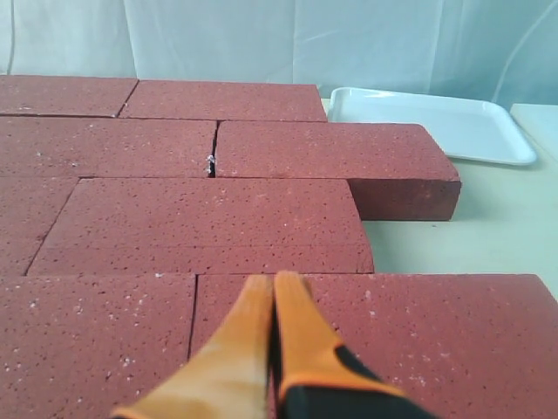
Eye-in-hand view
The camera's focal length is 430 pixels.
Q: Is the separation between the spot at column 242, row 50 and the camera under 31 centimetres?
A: No
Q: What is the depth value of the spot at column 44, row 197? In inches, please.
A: Its depth is about 14.0 inches.
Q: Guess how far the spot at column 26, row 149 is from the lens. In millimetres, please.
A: The depth is 416 millimetres.
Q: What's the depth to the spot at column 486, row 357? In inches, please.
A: Approximately 9.7 inches.
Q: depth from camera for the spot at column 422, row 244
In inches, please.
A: It's roughly 15.7 inches from the lens.
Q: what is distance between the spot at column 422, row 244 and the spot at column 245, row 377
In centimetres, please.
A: It comes to 35.8 centimetres.
